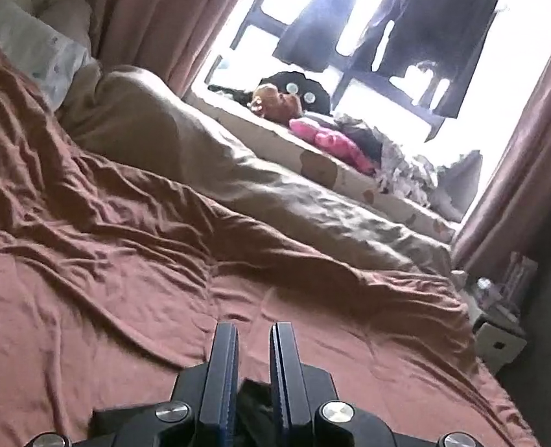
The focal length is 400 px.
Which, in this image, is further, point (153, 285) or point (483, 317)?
point (483, 317)

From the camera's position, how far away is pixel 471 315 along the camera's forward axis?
1.618m

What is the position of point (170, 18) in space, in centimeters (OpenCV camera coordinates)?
(-38.8, -78.2, 133.4)

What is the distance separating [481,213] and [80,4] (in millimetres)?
1970

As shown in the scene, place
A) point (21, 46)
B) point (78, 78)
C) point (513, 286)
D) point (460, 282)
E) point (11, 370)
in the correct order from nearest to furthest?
point (11, 370)
point (21, 46)
point (78, 78)
point (460, 282)
point (513, 286)

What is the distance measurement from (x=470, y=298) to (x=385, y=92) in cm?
124.3

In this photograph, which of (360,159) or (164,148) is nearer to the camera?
(164,148)

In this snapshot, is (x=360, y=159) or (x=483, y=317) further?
(x=360, y=159)

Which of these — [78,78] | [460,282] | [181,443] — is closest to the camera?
[181,443]

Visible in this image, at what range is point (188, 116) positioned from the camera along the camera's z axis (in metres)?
1.131

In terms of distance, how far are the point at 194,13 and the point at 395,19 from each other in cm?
113.7

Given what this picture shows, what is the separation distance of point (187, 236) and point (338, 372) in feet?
1.412

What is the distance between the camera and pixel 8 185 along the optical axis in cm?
62.5

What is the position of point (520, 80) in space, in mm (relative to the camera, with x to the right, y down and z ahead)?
(1362, -786, 1802)

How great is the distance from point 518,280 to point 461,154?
2.618ft

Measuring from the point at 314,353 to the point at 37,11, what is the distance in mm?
1373

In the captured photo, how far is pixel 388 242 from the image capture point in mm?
1293

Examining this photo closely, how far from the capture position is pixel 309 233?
3.798 ft

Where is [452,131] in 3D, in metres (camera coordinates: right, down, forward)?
(1.077, -0.553, 2.203)

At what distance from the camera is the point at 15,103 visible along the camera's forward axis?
2.360ft

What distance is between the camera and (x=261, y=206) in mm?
1147

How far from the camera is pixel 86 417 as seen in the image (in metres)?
0.376

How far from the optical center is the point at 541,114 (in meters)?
1.561
